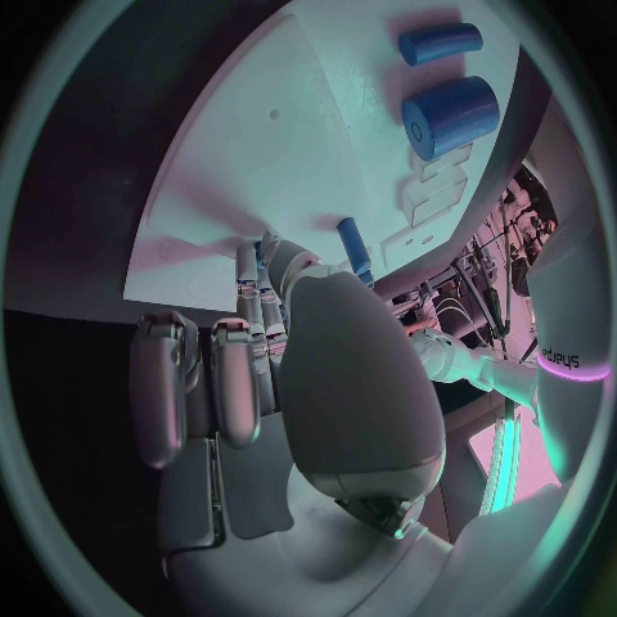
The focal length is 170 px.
Prompt: Compute the depth of the peg at pixel x=351, y=243 in camera coordinates. In meters, please.
Response: 0.130

Prompt: What's the camera depth reading for point x=264, y=142 in meters?
Response: 0.069

Prompt: Check: point x=180, y=287 nearer than 0.4m to camera?
Response: Yes

Prompt: Check: point x=406, y=130 nearer than 0.2m to camera?
Response: Yes

